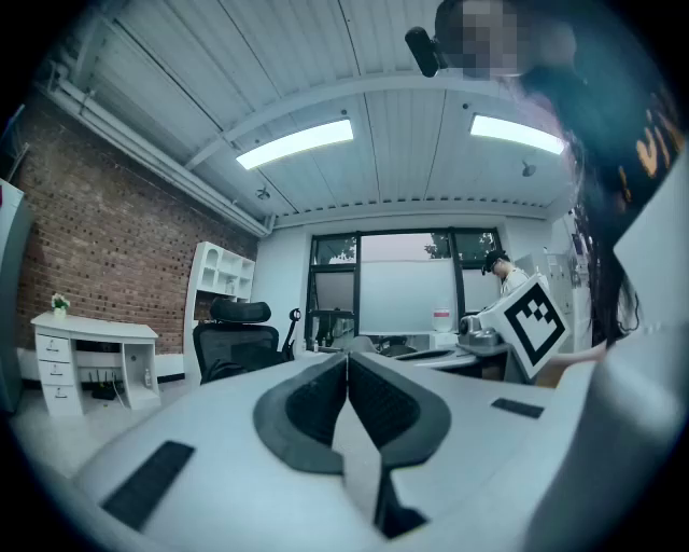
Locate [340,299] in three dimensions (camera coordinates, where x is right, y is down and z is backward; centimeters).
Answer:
(-7.7, 42.4, -277.3)

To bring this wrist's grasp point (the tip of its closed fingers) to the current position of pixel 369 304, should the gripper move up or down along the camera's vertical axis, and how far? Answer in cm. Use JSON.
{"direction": "down", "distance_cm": 43.9}

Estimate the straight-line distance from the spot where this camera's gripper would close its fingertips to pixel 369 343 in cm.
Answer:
221.2

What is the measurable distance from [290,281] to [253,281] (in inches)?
32.50

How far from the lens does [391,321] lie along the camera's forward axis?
2.492 m

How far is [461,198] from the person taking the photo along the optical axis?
2.148m

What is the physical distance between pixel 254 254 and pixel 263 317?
2536 mm

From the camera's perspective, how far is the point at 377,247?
2.812 meters

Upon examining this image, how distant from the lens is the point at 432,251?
2.593m

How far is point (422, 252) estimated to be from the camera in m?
2.625

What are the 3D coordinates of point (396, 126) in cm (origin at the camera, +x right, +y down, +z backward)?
(50.2, -144.3, -122.0)

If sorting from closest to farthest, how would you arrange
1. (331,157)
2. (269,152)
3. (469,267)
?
1. (269,152)
2. (331,157)
3. (469,267)

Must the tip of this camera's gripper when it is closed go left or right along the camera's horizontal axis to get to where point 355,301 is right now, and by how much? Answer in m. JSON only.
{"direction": "right", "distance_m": 0.167}

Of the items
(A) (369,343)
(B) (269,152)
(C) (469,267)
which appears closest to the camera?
(B) (269,152)

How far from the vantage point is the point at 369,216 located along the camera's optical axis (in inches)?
99.47

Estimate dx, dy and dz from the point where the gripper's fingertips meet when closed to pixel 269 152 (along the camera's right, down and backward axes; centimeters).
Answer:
(-71.5, -119.8, -112.2)

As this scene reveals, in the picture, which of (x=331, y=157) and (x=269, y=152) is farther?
(x=331, y=157)

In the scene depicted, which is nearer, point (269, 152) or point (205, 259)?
point (269, 152)

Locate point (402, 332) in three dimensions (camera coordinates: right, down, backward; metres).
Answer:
(0.902, 0.920, -2.418)

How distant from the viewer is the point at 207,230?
6.452 feet

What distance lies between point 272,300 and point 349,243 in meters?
1.708

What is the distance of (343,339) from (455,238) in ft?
8.615

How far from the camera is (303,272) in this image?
2714 mm

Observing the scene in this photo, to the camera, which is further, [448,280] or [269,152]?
[448,280]

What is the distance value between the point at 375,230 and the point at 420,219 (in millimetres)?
804

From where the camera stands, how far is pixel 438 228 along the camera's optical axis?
2.648m

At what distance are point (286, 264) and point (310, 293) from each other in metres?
0.674
